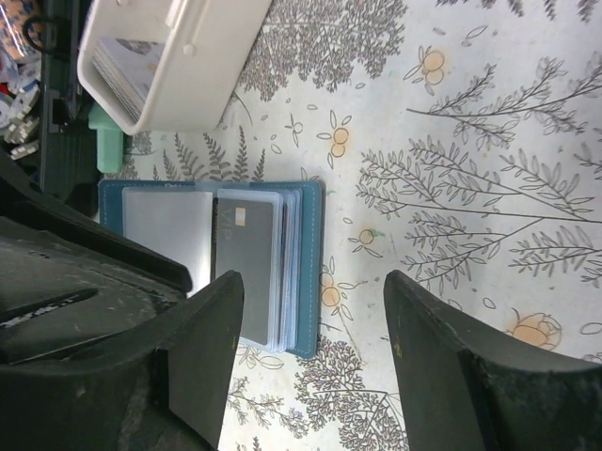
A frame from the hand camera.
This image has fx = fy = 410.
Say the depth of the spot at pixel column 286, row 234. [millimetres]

238 millimetres

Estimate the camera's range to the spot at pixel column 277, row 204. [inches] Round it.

9 inches

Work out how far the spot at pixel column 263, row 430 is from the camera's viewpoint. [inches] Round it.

11 inches

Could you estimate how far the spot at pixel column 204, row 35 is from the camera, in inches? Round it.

9 inches

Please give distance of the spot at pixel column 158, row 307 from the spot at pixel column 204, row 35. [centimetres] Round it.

16 centimetres

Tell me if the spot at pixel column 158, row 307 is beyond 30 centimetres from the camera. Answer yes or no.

no

